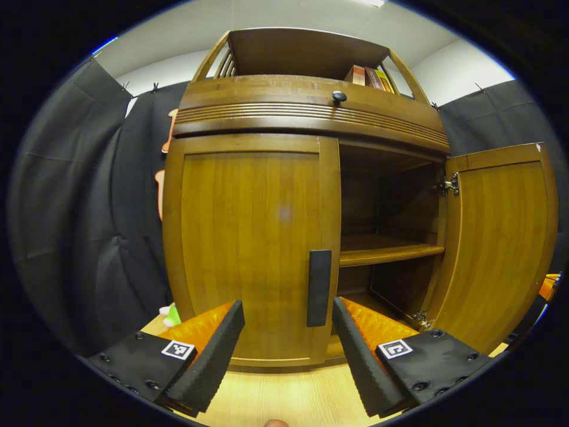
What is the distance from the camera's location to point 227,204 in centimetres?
26.0

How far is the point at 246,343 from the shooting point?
0.269 meters

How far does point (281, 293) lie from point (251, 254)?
0.085 meters

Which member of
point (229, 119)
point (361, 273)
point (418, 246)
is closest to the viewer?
point (229, 119)

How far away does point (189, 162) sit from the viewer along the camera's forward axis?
25.1cm

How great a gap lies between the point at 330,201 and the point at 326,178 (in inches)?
1.60

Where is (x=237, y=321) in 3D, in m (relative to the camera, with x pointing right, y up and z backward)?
(-0.037, -0.094, -0.121)

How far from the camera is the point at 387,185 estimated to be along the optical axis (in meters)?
0.560

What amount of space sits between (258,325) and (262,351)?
8.6cm

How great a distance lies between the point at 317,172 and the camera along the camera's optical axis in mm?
272

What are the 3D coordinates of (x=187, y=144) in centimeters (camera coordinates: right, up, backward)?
(-15.0, 12.2, -24.9)

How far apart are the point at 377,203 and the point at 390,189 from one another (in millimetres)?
91

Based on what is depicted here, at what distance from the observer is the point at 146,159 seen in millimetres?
740

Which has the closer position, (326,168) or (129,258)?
(326,168)

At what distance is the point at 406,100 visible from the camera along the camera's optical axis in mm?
283

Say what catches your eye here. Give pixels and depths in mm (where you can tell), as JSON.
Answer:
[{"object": "light wood table", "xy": [288, 397]}, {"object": "cabinet", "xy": [288, 195], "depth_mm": 269}, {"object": "shelf", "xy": [389, 251], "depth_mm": 324}]

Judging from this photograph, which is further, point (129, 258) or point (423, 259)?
point (129, 258)

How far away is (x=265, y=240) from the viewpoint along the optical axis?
0.267 m
